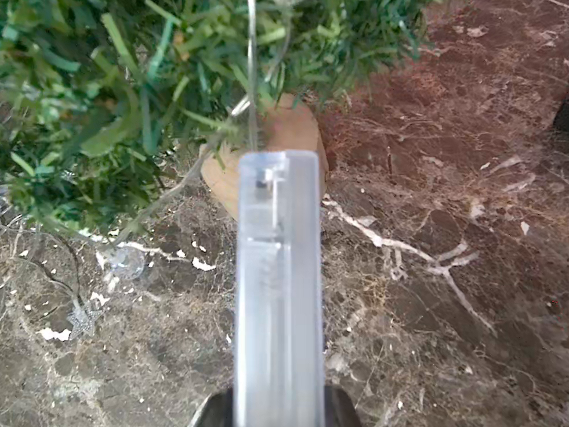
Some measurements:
In this image, is the battery box @ [278, 291] less than 20 mm from the tips of the fingers?
Nope.
